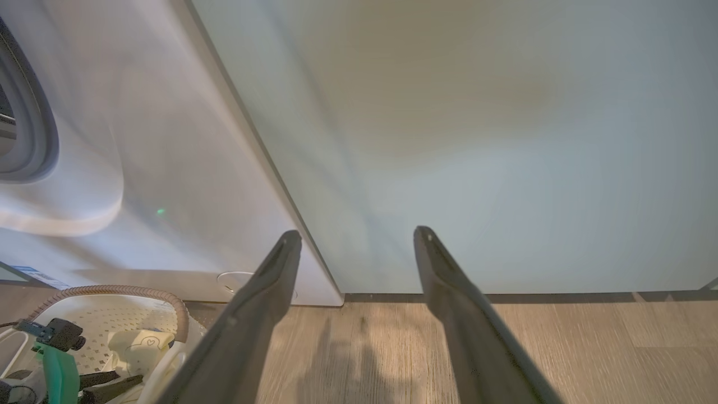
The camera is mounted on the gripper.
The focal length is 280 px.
Given the basket at (111, 292) and the white washing machine at (168, 141), the farther one from the lens is the basket.
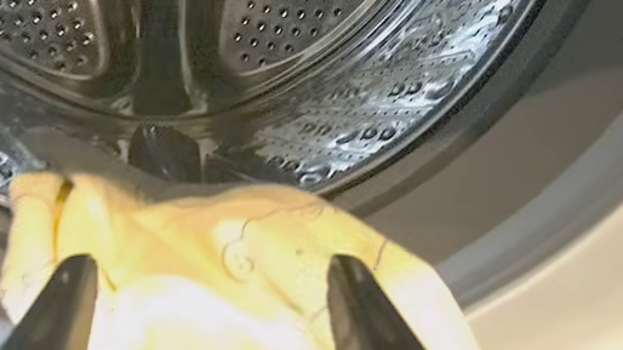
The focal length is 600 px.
Given the point at (205, 36) and the point at (467, 170), the farther one from the lens is the point at (205, 36).
